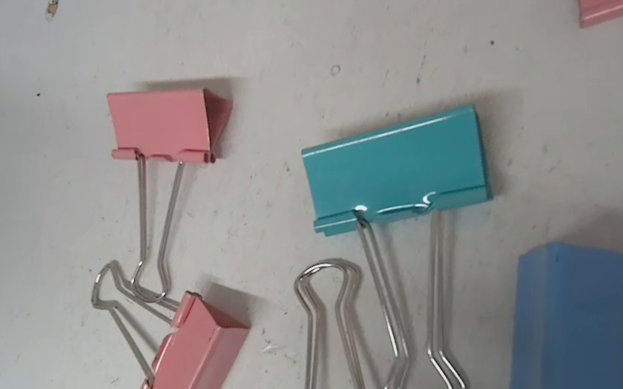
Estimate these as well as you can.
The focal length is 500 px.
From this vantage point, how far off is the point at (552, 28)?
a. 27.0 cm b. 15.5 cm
b
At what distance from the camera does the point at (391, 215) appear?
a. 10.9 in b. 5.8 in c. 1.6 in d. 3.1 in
b
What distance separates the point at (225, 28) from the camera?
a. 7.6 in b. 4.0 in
a
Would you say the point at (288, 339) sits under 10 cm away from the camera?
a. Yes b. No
b
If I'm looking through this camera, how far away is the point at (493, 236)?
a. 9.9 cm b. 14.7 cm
b
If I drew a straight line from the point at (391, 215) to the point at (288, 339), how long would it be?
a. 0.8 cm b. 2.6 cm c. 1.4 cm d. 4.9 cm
d
